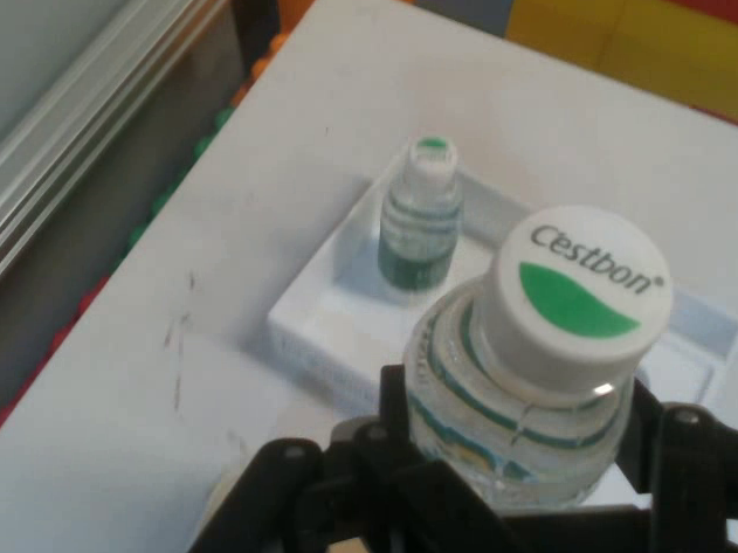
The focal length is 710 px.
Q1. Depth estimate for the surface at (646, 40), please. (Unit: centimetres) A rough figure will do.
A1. About 108 centimetres.

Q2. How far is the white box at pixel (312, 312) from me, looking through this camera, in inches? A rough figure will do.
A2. 24 inches or so.

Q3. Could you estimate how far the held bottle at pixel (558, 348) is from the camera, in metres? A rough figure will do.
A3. 0.12 metres, roughly.

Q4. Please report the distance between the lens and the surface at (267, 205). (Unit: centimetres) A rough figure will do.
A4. Somewhere near 66 centimetres.

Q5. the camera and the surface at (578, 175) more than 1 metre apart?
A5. No

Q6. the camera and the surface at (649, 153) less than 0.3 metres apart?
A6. No

